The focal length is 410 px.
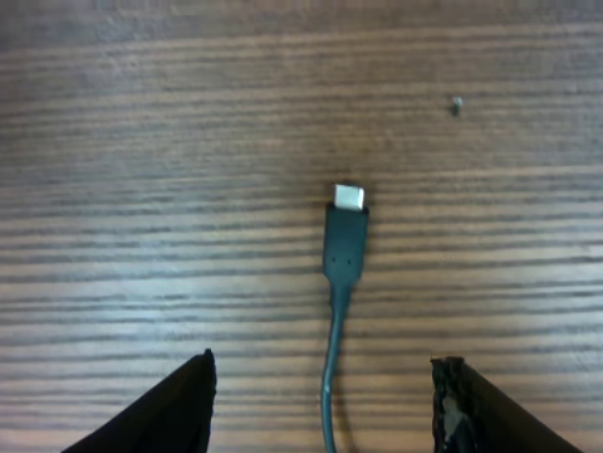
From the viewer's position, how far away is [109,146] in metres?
0.117

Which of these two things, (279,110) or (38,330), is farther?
(38,330)

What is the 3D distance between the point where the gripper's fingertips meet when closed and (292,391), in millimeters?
62

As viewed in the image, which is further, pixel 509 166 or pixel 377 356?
pixel 377 356

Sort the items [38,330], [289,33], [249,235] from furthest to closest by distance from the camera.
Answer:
[38,330] → [249,235] → [289,33]

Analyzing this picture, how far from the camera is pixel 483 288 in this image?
0.125m

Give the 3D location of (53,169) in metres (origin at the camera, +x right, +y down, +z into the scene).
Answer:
(-0.071, -0.017, 0.122)

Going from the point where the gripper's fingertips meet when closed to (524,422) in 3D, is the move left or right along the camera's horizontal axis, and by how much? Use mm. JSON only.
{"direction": "right", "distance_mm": 29}

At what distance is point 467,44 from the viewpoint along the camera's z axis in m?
0.097

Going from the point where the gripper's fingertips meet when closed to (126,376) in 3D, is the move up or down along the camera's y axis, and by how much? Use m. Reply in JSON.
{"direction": "down", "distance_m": 0.021}

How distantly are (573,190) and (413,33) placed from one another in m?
0.063

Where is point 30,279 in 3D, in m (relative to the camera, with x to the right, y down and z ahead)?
(-0.089, 0.018, 0.139)

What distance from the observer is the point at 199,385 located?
0.085 meters

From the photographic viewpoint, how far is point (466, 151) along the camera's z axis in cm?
10.8

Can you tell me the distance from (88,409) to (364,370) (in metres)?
0.109

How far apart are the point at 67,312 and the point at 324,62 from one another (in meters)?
0.119

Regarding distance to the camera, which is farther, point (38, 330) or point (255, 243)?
point (38, 330)

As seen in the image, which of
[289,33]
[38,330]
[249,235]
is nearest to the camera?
[289,33]

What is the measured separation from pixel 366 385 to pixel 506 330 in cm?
5.3

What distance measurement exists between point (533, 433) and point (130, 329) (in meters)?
0.127

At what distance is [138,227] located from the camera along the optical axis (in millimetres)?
127

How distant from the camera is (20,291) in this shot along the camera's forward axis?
14.2 cm

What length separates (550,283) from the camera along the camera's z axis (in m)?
0.122

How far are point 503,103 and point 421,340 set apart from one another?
0.079m

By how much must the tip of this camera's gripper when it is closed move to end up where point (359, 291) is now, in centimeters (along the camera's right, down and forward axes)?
(1.3, -1.4, 3.5)

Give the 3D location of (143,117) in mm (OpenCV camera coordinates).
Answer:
(-42, -29, 113)

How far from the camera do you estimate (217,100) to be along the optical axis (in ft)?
0.357
